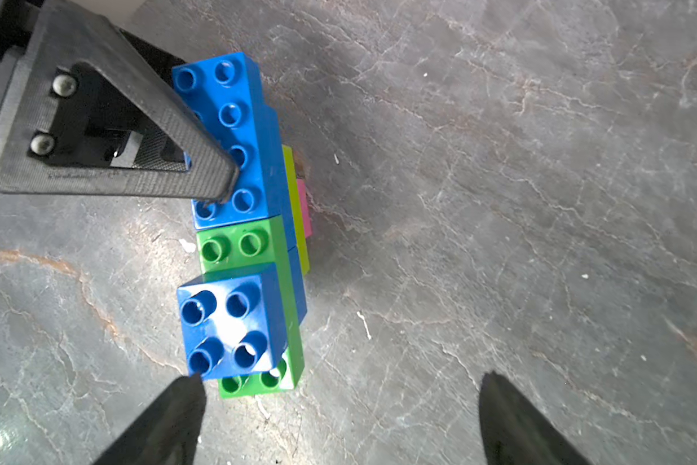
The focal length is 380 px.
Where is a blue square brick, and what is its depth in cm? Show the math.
Location: (230, 302)
Opposite edges: (182, 330), (284, 314)
Apparent size = √((284 − 182)² + (330 − 314)²) = 103 px
True size ≈ 3.6 cm
Depth = focal length × true size ÷ apparent size = 380 × 3.6 ÷ 103 = 13.3 cm
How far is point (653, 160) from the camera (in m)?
0.209
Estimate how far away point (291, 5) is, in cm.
24.5
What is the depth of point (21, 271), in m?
0.246
